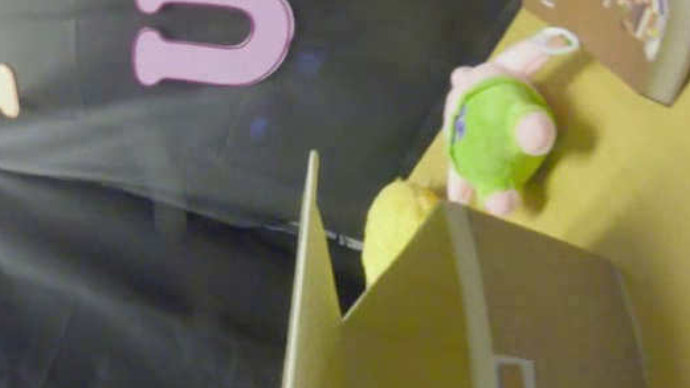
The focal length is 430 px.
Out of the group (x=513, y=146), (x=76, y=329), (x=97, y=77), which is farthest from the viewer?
(x=97, y=77)

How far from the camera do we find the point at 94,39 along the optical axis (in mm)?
801

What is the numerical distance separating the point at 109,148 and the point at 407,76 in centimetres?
76.0

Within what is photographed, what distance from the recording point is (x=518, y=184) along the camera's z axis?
0.438 m

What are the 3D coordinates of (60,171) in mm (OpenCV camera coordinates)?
(-820, -128, 1094)

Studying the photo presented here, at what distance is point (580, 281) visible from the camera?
0.788ft

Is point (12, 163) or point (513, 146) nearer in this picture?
point (513, 146)

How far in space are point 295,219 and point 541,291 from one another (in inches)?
36.47

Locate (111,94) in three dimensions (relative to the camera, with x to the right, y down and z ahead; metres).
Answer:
(-0.526, -0.303, 0.908)

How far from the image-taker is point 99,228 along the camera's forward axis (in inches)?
38.03

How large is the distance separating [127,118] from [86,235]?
0.348 meters

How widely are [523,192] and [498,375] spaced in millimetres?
378

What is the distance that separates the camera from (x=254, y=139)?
3.147ft

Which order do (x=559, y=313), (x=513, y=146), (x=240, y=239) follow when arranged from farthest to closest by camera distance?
(x=240, y=239), (x=513, y=146), (x=559, y=313)

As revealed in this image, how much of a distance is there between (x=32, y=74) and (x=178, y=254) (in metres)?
0.680

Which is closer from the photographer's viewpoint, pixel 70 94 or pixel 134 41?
pixel 134 41

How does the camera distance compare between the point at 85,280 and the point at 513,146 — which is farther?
the point at 85,280

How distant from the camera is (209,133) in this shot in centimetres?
96.0

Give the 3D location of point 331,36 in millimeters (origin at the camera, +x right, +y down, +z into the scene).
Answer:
(-14, -344, 770)

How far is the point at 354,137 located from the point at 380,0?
13.49 inches

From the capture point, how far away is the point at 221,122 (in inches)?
36.92

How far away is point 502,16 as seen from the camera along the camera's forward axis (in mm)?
688

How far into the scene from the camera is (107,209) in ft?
3.336
